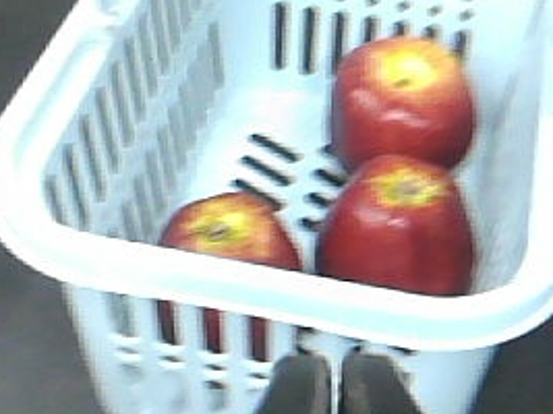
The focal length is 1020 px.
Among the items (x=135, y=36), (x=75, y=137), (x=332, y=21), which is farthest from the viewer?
(x=332, y=21)

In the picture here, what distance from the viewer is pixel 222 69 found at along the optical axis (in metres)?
0.546

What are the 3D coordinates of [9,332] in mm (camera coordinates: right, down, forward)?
(-117, 55, 463)

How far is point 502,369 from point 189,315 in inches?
6.82

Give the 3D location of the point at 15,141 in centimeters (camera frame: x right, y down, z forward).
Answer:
(-8.4, -2.1, 33.8)

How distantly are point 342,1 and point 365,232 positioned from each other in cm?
17.1

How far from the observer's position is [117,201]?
1.382ft

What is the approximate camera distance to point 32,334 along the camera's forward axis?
1.517 feet

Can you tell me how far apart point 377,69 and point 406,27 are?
0.061m

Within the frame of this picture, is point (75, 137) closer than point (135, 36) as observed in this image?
Yes

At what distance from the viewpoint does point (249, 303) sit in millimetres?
305

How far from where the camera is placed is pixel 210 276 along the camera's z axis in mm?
306

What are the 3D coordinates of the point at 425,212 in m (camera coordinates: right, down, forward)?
(0.061, 0.002, 0.412)

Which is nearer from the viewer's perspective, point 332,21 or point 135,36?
point 135,36

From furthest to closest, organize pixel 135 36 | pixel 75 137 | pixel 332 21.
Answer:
pixel 332 21 → pixel 135 36 → pixel 75 137

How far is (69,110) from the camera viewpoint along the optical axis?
36.3 centimetres

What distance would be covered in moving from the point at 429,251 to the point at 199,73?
16.7cm

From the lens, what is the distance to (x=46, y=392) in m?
0.442

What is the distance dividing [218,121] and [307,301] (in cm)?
26.1

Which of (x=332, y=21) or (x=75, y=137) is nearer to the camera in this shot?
(x=75, y=137)

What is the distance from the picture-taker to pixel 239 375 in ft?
1.198

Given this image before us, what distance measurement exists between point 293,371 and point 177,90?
1.238 feet

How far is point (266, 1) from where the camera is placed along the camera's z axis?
20.86 inches
